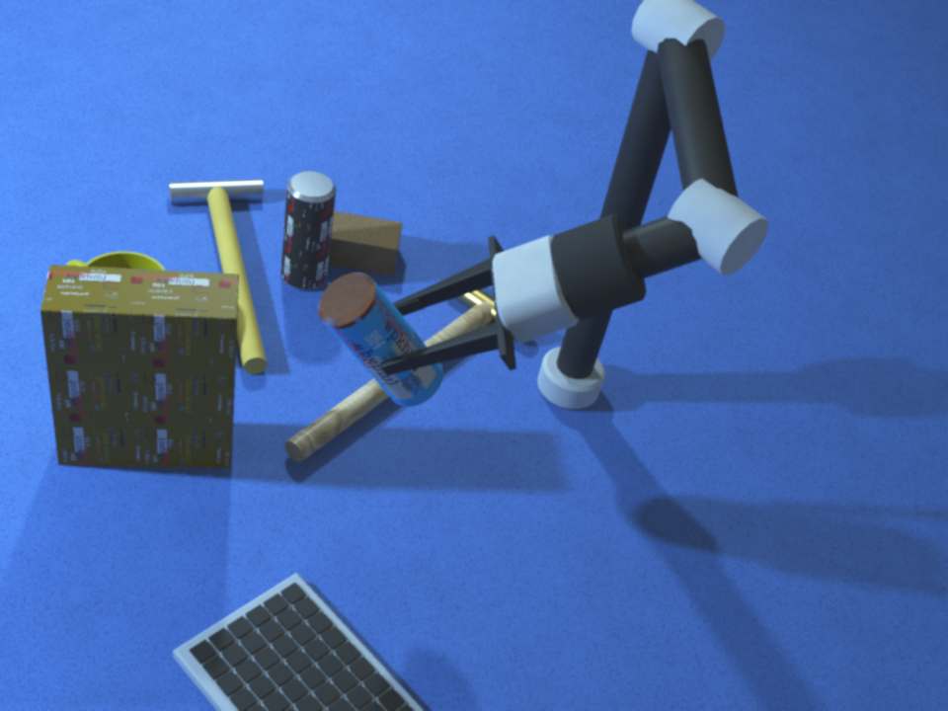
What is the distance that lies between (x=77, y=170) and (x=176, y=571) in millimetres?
604

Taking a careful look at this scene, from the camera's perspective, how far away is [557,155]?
1634 mm

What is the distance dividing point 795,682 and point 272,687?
0.476 metres

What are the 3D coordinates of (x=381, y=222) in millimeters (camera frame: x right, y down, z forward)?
(-109, -157, 1398)

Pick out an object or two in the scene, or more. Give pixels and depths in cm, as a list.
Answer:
- can (377,336): 96.1 cm
- hammer (230,251): 134.0 cm

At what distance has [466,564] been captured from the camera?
111.8 cm

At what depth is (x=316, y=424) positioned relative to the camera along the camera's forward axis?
3.863 ft

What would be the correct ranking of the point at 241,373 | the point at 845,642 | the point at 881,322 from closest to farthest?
the point at 845,642 → the point at 241,373 → the point at 881,322

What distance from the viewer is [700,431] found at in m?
1.297

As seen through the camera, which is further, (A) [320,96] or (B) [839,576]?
(A) [320,96]

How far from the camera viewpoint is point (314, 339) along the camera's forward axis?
4.259 ft

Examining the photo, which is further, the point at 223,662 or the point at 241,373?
the point at 241,373

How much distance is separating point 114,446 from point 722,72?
46.92 inches

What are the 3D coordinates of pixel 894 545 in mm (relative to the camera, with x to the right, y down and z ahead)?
(436, 197, 1225)

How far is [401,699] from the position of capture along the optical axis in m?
0.987

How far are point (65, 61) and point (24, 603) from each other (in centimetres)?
86.2

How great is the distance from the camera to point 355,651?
1.013m

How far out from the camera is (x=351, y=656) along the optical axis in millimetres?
1009
